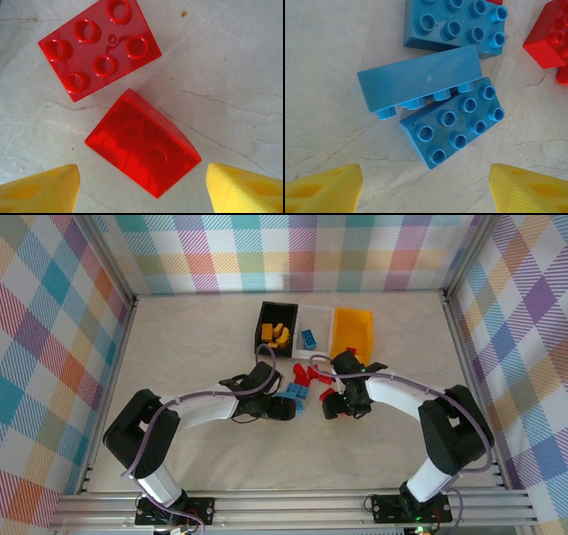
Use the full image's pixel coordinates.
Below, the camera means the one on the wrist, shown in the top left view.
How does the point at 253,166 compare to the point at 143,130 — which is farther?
the point at 253,166

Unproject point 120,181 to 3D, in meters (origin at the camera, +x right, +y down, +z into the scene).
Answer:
(-0.013, 0.050, 0.117)

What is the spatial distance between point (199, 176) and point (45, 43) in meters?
0.112

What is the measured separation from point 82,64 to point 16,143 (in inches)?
3.26

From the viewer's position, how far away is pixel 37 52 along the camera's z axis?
9.8cm

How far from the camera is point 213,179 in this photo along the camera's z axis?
85 mm

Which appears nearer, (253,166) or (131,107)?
(131,107)

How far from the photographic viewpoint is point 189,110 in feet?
0.321

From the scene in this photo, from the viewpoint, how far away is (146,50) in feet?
0.238

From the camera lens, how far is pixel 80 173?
11.9 centimetres

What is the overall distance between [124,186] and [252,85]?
99 mm

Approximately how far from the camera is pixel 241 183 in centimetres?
6.7

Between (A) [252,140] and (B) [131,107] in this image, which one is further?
(A) [252,140]

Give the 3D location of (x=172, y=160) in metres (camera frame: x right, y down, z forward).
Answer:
(0.016, 0.025, 0.082)

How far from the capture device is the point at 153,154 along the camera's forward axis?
0.083 metres

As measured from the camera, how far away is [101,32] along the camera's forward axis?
74mm

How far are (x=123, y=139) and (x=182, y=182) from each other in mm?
57
